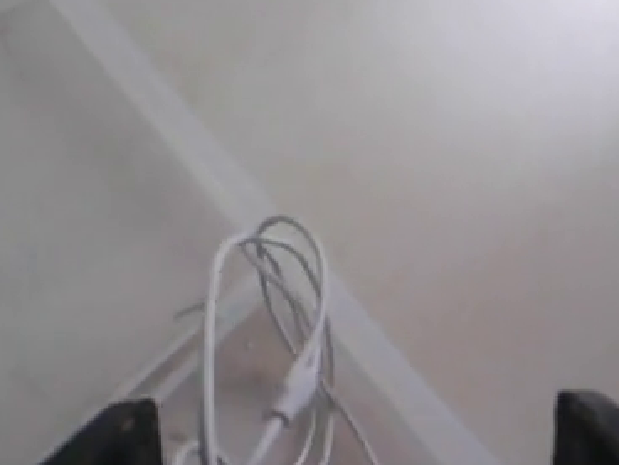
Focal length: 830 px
Query: how much behind the surface at (73, 457) is the surface at (618, 135)
[inches] Roughly is fine. Answer in a sentence.
Result: How much farther the surface at (618, 135) is than the surface at (73, 457) from the camera: 8 in.
Query: how much behind the surface at (52, 138) is the surface at (463, 53)
[inches] Roughly is fine. Answer in a sentence.
Result: How much farther the surface at (463, 53) is than the surface at (52, 138) from the camera: 3 in.
Query: how much behind the surface at (21, 440) is the surface at (335, 270)
[inches] Roughly is fine. Answer in a sentence.
Result: How much farther the surface at (335, 270) is than the surface at (21, 440) from the camera: 2 in.
Query: Tell me the distance from the viewpoint to the surface at (68, 413). [inches] Roughly is fine. Answer in a sentence.
Result: The surface at (68, 413) lies at roughly 7 in from the camera.
